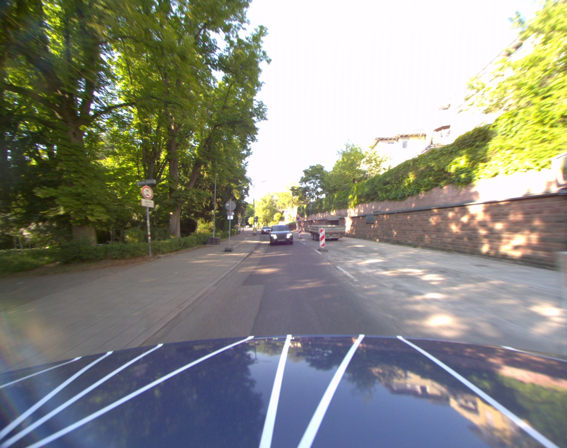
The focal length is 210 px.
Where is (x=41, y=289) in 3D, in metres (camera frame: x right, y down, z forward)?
(-6.74, 1.83, 6.17)

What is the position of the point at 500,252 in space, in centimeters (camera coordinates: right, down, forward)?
(821, 107, 779)

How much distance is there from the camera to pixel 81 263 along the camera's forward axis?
9.33 m

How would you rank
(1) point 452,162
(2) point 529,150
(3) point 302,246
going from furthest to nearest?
(3) point 302,246, (1) point 452,162, (2) point 529,150

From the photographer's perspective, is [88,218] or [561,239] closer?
[561,239]

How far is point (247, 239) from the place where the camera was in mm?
24149

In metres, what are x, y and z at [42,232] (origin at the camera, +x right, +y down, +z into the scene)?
(-11.01, 0.42, 10.17)

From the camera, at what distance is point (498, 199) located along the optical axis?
336 inches

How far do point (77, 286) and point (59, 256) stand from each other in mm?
4599

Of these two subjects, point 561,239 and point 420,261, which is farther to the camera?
point 420,261

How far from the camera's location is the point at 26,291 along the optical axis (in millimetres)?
6115

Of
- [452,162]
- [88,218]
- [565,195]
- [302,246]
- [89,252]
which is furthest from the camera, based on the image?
[302,246]

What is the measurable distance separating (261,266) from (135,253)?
210 inches

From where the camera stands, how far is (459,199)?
10479 mm

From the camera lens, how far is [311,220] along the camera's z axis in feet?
136

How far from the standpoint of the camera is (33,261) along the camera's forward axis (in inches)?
381

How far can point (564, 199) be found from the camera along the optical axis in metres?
5.99

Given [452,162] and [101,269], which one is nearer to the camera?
[101,269]

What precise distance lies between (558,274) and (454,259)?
308 cm

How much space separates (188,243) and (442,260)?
12714 millimetres

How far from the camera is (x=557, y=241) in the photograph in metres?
6.11

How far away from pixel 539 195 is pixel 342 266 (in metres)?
7.15

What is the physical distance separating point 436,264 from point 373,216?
1218 centimetres
